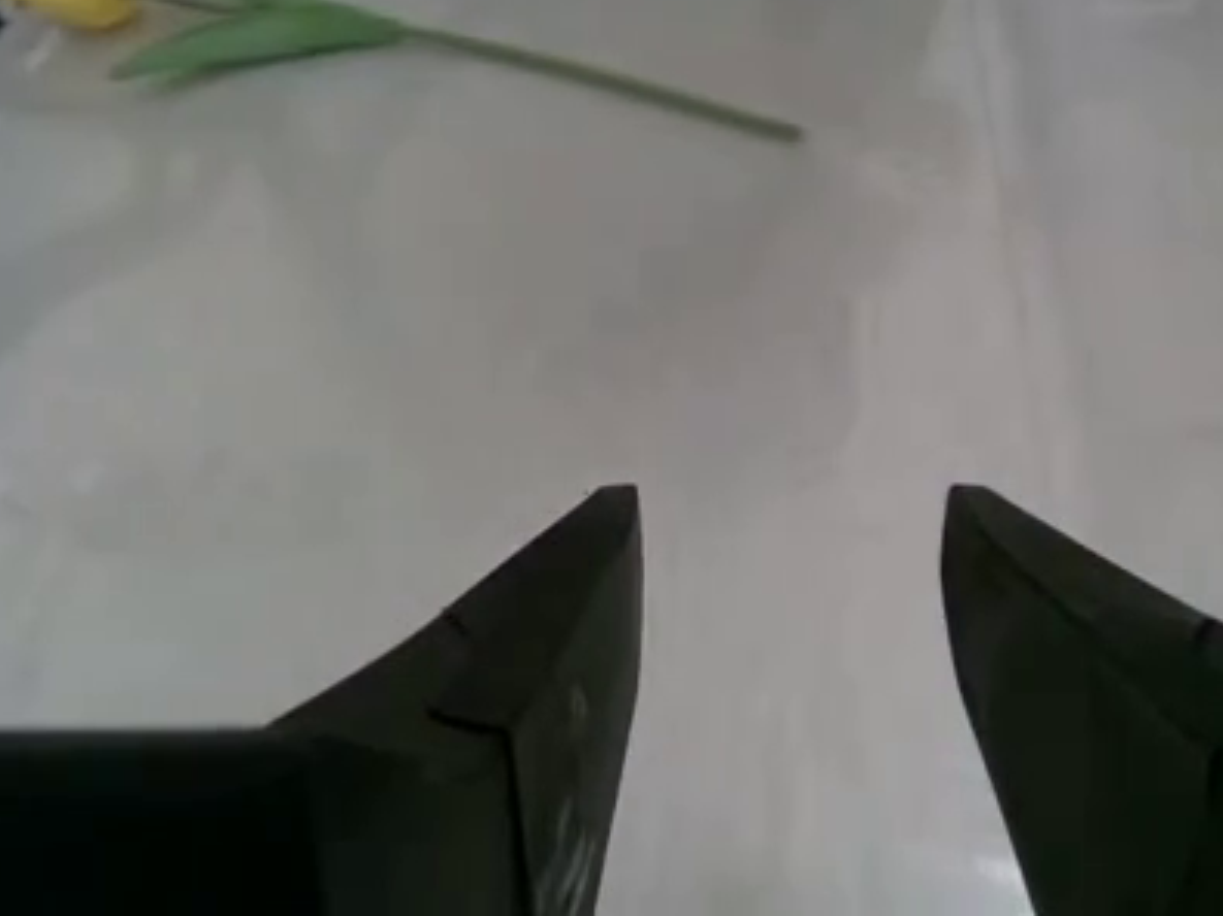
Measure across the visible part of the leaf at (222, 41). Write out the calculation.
Actual size ≈ 10.0 cm
Endpoints: (134, 54), (386, 18)
Size in the image = √((386 - 134)² + (54 - 18)²) = 255 px
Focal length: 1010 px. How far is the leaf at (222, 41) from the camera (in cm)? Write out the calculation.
Depth = focal length × actual size / size in the image = 1010 × 10.0 / 255 = 39.6 cm
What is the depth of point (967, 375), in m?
0.278
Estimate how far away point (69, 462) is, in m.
0.287
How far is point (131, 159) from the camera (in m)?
0.368
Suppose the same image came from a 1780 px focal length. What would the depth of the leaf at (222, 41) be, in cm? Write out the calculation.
Depth = focal length × actual size / size in the image = 1780 × 10.0 / 255 = 69.8 cm
